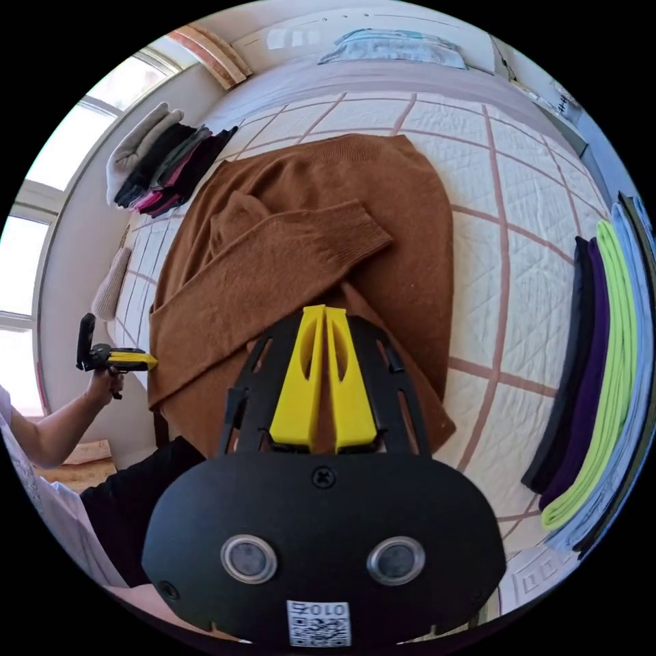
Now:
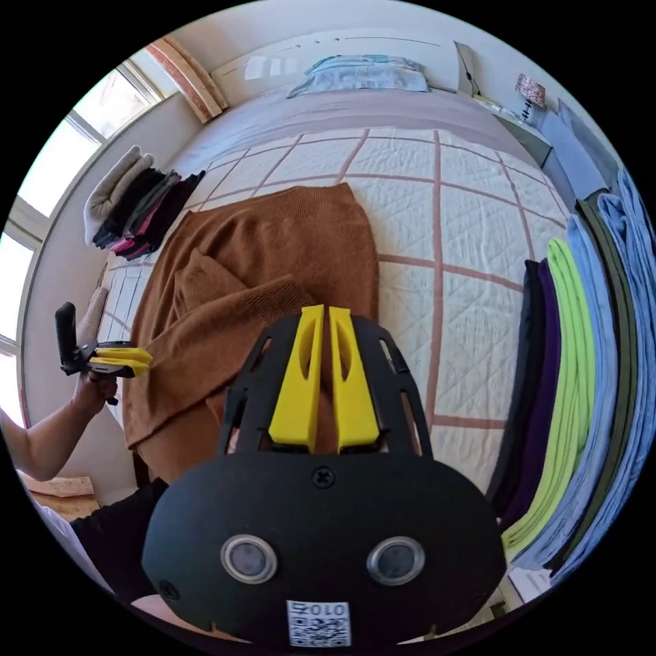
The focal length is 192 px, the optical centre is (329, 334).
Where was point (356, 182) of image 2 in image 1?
[413, 137]
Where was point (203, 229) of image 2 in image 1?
[242, 174]
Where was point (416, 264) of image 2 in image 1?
[483, 217]
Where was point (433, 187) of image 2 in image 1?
[489, 153]
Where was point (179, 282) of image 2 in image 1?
[216, 225]
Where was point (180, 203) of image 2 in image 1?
[212, 157]
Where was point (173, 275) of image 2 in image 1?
[208, 220]
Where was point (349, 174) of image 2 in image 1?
[404, 129]
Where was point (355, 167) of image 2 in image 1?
[410, 123]
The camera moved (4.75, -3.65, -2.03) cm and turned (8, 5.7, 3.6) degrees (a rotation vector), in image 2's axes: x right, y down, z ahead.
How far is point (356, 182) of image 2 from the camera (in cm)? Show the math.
In image 1: (413, 137)
Lens distortion: too large to triangulate
Depth by eye ≈ 25.5 cm
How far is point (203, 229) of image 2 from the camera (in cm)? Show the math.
In image 1: (242, 174)
Lens distortion: too large to triangulate
Depth by eye ≈ 29.5 cm
